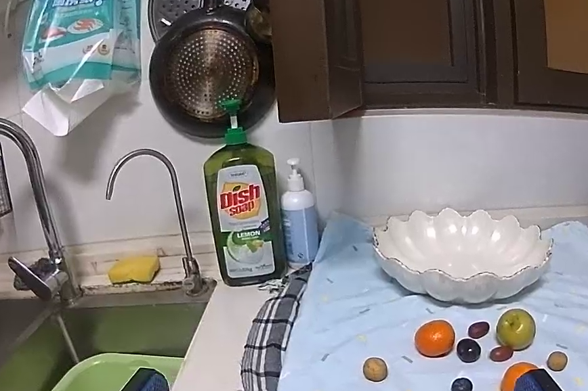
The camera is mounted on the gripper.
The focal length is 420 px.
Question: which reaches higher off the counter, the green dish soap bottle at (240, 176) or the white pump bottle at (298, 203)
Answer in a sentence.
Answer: Of the green dish soap bottle at (240, 176) and the white pump bottle at (298, 203), the green dish soap bottle is taller.

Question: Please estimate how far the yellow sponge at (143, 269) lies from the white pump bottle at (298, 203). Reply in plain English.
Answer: Straight-line distance, the yellow sponge at (143, 269) to the white pump bottle at (298, 203): 0.316 m.

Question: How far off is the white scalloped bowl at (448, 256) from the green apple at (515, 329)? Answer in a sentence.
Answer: The Euclidean distance from the green apple at (515, 329) to the white scalloped bowl at (448, 256) measures 0.275 m.

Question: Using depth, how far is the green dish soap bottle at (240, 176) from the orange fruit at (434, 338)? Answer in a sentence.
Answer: The orange fruit at (434, 338) lies at a distance from the green dish soap bottle at (240, 176) of about 0.361 m.

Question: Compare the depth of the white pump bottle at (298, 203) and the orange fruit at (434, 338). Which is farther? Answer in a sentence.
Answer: When the white pump bottle at (298, 203) and the orange fruit at (434, 338) are compared by camera distance, the farther is the white pump bottle.

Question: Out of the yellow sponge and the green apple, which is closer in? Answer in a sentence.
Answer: In this photo, of the yellow sponge and the green apple, the one closer to the camera is the green apple.

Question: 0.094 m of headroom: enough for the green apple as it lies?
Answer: yes

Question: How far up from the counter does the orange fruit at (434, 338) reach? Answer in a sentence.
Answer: In this pose, the height of the orange fruit at (434, 338) is 0.030 m.

